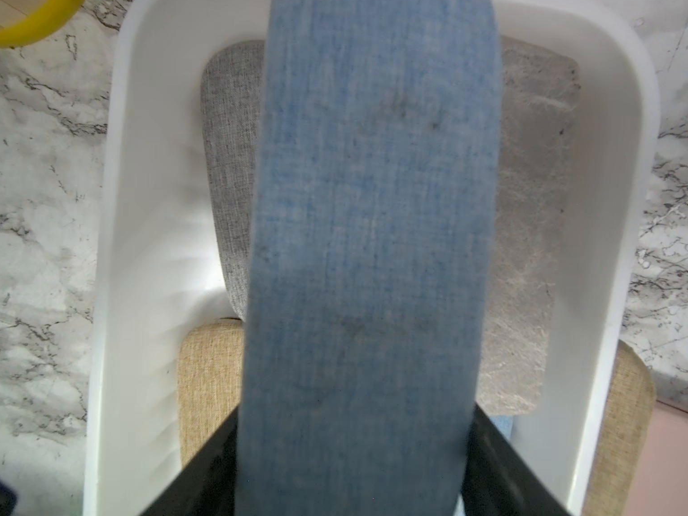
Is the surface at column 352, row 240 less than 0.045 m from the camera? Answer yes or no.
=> No.
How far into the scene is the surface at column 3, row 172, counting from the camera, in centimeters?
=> 23.9 cm.
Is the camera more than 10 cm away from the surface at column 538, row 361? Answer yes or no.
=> Yes.
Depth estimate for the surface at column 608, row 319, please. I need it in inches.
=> 5.4 in.
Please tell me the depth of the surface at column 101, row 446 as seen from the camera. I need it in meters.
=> 0.163 m.
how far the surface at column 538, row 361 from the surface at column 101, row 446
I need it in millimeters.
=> 224 mm.
